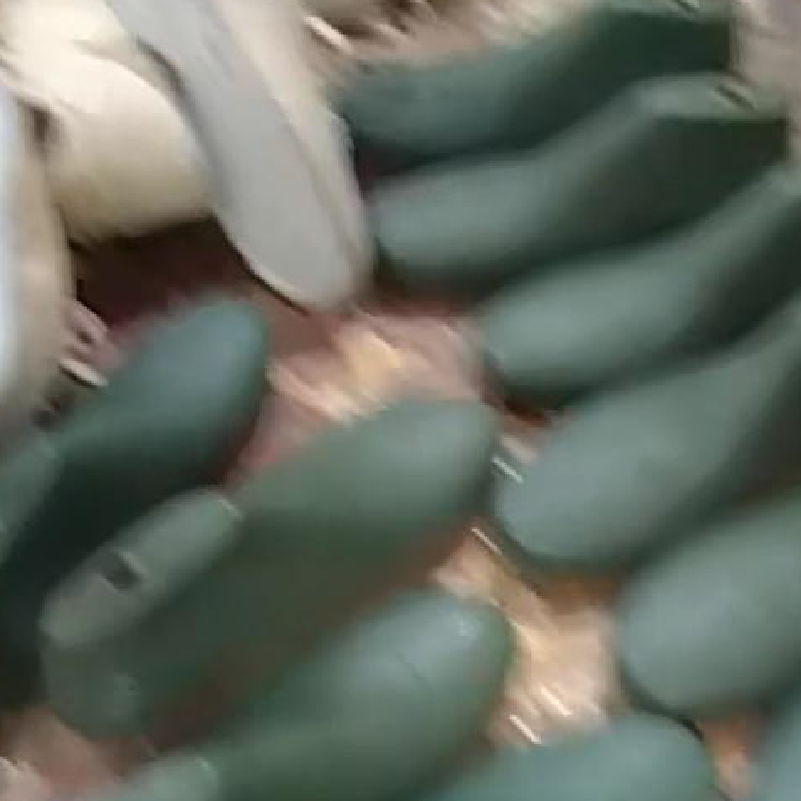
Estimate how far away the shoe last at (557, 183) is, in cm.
70.6
